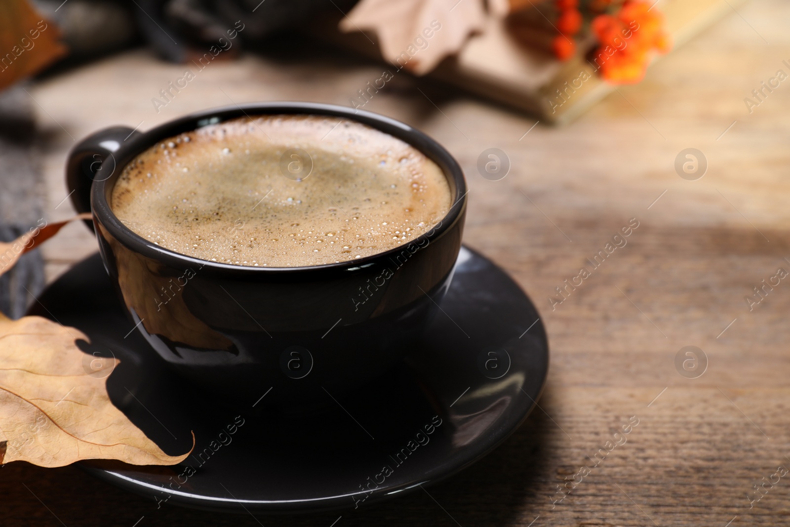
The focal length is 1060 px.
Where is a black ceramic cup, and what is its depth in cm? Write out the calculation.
Location: (268, 302)
Edges: (76, 207), (430, 317)
Size in pixels = sqrt((430 - 76)**2 + (317 - 207)**2) = 371 px
Real size ~ 8.9 cm
Distance from the camera = focal length * real size / size in pixels = 1060 * 8.9 / 371 = 25.4 cm
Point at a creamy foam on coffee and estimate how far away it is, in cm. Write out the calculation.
Location: (270, 193)
Edges: (114, 193), (448, 189)
Size in pixels = sqrt((448 - 114)**2 + (193 - 189)**2) = 334 px
Real size ~ 8.9 cm
Distance from the camera = focal length * real size / size in pixels = 1060 * 8.9 / 334 = 28.2 cm
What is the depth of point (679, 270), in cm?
35.7
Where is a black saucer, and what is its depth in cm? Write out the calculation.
Location: (335, 438)
Edges: (126, 414), (540, 390)
Size in pixels = sqrt((540 - 126)**2 + (414 - 390)**2) = 415 px
Real size ~ 10.5 cm
Distance from the camera = focal length * real size / size in pixels = 1060 * 10.5 / 415 = 26.8 cm
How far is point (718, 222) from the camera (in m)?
0.39
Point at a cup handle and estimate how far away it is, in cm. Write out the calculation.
Location: (93, 164)
Edges: (72, 204), (114, 126)
Size in pixels = sqrt((114 - 72)**2 + (204 - 126)**2) = 89 px
Real size ~ 2.5 cm
Distance from the camera = focal length * real size / size in pixels = 1060 * 2.5 / 89 = 29.8 cm
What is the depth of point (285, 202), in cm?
27.8
